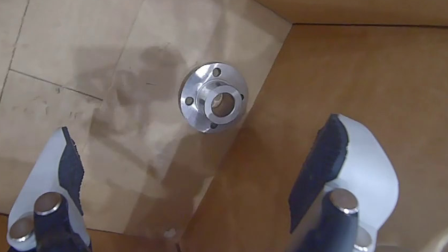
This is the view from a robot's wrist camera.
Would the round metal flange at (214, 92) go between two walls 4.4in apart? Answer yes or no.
yes
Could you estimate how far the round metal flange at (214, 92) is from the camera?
19.1cm
